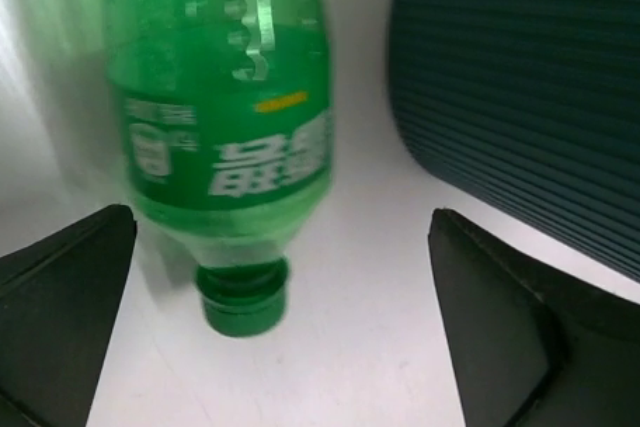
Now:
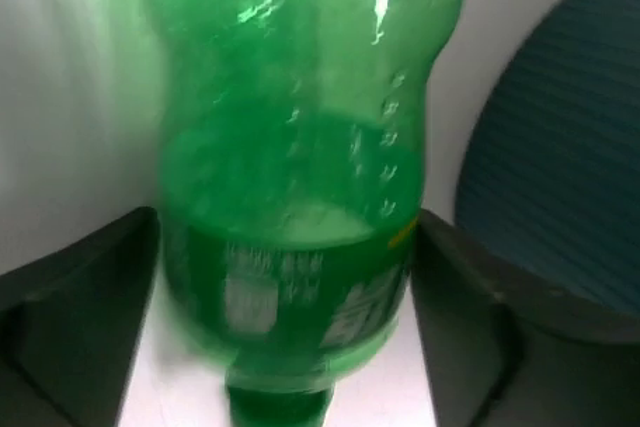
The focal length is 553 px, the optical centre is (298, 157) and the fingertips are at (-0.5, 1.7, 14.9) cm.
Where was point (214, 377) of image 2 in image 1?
[197, 292]
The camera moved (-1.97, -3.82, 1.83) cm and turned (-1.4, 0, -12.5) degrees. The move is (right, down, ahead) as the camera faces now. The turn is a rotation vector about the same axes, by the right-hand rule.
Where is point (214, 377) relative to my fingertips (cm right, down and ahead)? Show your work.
Same point in image 1: (197, 292)
Lens distortion: small
With the camera's turn undone = (197, 292) rotated by (1.4, 0, 12.5) degrees = (172, 253)
Disparity in y = 253 - 377 = -124 px
Pixels from centre = 253 - 157 = 96 px
Depth = (focal length * move down - pixels from centre * move ahead) / disparity = (553 * (-3.82) - 96 * 1.83) / (-124) = (-2112.46 - 175.68) / (-124) = -2288.14 / (-124) = 18.5 cm
Right of the camera = (x - centre x) * depth / focal length = (214 - 298) * 18.5 / 553 = -2.8 cm
Down from the camera = (y - centre y) * depth / focal length = (377 - 157) * 18.5 / 553 = 7.4 cm
Offset = (right, down, depth) - fingertips = (-2.8, 7.4, 18.5) - (-0.5, 1.7, 14.9) = (-2.3, 5.7, 3.6) cm
Would the fingertips close on that exact spot? no
